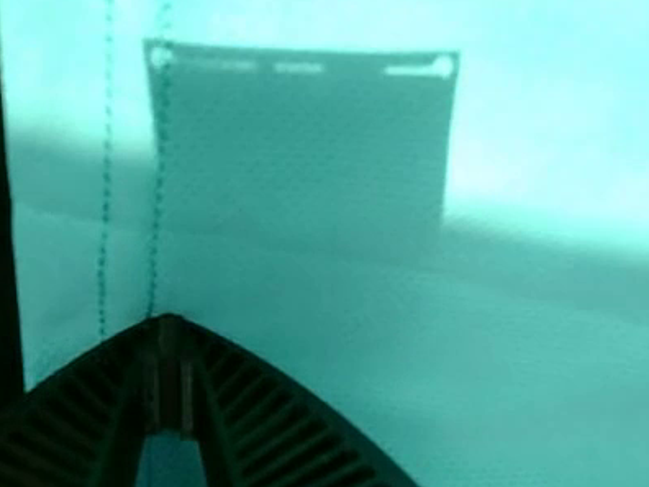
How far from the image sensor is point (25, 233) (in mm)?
118

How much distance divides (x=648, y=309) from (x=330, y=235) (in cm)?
5.9

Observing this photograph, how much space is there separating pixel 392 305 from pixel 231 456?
1.89 inches

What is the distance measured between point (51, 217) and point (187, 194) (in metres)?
0.022

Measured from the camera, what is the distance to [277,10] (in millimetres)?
110

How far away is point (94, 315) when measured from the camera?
12.5 cm

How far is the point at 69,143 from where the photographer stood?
0.370 feet

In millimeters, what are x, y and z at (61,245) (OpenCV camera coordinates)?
(-43, 0, 120)

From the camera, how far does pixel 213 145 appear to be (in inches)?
4.59

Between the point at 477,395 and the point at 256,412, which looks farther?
the point at 477,395

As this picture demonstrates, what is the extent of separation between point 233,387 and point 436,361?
4.6 centimetres

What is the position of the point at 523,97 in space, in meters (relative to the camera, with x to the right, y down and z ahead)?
(0.031, -0.023, 0.121)

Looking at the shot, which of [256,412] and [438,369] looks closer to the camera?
[256,412]

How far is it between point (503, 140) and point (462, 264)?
0.022m

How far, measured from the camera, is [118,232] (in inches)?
4.74

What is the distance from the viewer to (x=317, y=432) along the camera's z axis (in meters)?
0.099

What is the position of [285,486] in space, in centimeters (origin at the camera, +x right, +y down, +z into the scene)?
(-0.5, 2.9, 9.0)

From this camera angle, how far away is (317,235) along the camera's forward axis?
0.412 ft

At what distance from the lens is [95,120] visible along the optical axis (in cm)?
11.2
